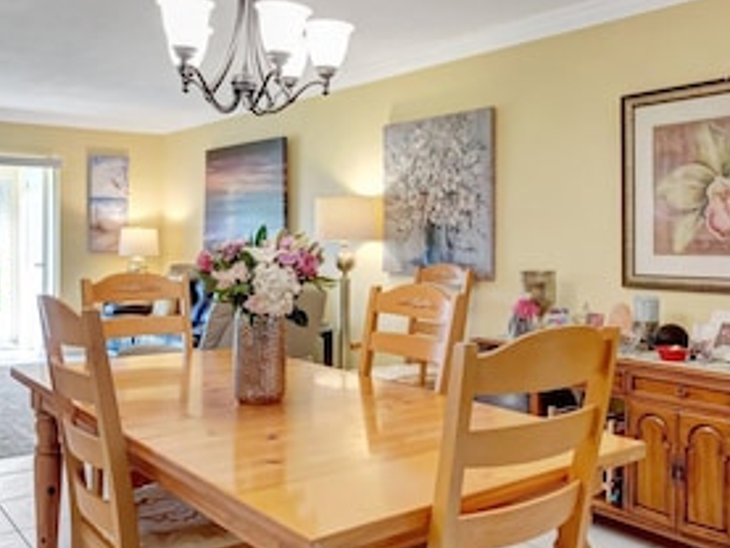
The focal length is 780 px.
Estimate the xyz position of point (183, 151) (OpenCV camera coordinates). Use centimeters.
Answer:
(-182, -125, 768)

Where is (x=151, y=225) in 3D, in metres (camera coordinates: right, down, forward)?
(-2.22, -0.53, 8.02)

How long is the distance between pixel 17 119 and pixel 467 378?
6918 millimetres

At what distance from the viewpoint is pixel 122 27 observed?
163 inches

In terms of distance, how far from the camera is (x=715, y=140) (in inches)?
129

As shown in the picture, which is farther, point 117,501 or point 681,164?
point 681,164

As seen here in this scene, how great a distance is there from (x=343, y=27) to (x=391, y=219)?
8.35 feet

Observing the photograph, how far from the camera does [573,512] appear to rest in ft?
5.48

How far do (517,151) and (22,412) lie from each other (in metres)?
3.75

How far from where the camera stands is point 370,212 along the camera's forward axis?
4856mm

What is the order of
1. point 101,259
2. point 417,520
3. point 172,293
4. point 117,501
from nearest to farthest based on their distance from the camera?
point 417,520 → point 117,501 → point 172,293 → point 101,259

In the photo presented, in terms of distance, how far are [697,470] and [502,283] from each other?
1.51 meters

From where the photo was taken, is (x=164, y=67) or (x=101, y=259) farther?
(x=101, y=259)

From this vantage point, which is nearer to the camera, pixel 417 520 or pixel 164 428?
pixel 417 520

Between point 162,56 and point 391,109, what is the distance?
151cm

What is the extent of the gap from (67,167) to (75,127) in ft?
1.30

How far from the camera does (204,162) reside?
7211 millimetres

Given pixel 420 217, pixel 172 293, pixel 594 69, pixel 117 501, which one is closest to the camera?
pixel 117 501

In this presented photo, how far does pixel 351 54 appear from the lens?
483cm

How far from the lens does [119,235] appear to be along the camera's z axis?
306 inches

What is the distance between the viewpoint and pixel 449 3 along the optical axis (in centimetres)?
373

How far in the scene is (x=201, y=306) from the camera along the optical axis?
246 inches

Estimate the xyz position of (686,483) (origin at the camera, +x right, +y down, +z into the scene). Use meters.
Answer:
(1.22, 0.78, 3.07)
